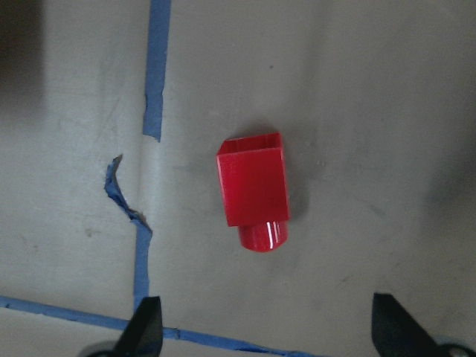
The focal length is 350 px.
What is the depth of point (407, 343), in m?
0.11
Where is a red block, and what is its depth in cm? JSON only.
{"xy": [250, 163], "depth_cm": 15.8}
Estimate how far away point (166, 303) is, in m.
0.23
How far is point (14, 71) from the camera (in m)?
0.18
